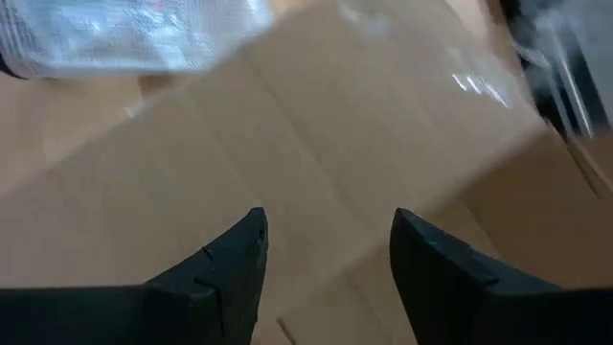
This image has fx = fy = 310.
Checking: how far is point 291,239 from my camera right now? Answer in millimetres.
139
Measured from the camera, is point 45,160 farther than point 134,230?
yes
Checking: how far is point 151,35 from point 57,208? Answer in millimetres.
194
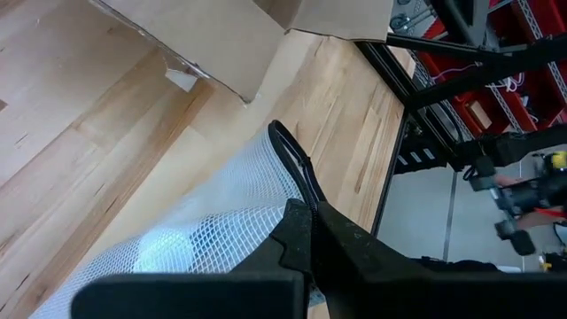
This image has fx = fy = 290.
Checking: how far is point 126,46 from my camera right now? Answer in millimetres.
348
Measured from the camera, is point 272,96 farther than point 265,263?
yes
Checking: how far is point 74,175 from point 538,121? Answer in millimetres.
3017
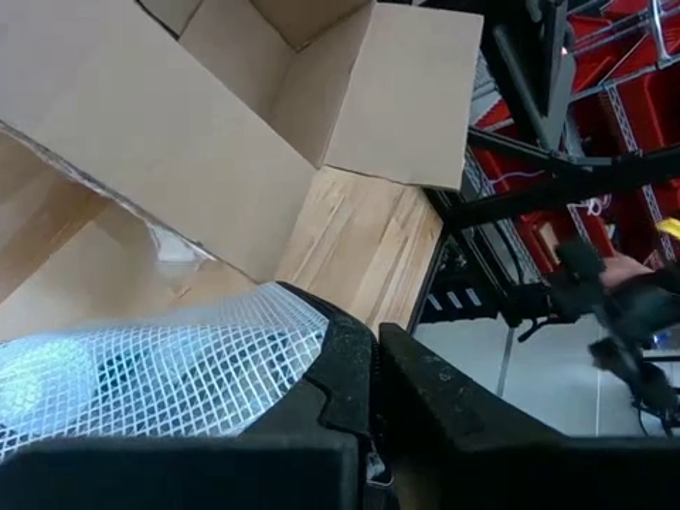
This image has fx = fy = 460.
Checking: how far is point 578,448 from my camera right now? Answer in millimetres.
35
Measured from the camera, is point 21,165 farther than point 522,306?
no
Checking: how far is point 558,381 from point 522,306? Answer in millimetres.
3006
